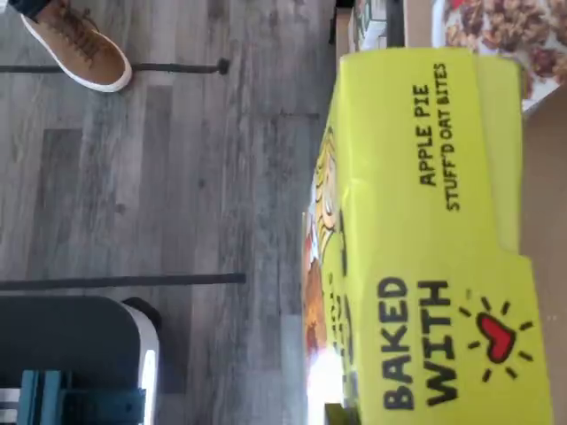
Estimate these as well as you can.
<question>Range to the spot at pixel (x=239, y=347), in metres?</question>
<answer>~1.007 m.</answer>
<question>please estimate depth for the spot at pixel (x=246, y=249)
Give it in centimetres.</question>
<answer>~106.0 cm.</answer>
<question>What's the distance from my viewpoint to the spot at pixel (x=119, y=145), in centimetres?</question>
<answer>~112.4 cm.</answer>
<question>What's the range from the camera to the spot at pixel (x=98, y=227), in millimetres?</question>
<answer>~1074 mm.</answer>
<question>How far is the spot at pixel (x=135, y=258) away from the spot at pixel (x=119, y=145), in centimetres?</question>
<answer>~24.7 cm.</answer>
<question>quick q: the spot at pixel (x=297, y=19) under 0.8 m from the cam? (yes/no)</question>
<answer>No.</answer>
